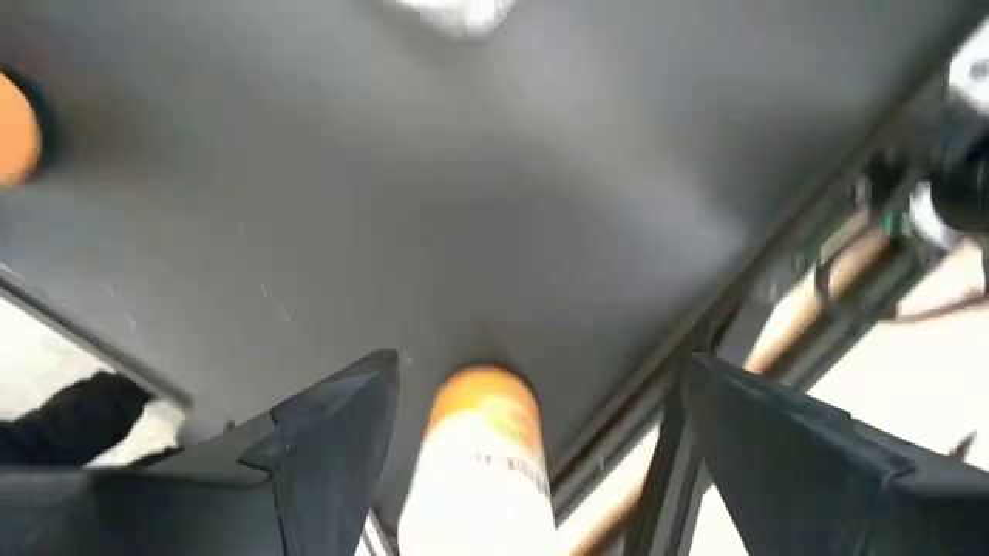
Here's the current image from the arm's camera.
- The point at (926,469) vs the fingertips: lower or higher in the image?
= lower
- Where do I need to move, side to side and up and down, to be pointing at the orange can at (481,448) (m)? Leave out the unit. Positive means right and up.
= (-0.018, -0.095)
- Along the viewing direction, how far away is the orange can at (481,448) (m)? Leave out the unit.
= 0.226
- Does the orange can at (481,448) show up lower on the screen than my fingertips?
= yes
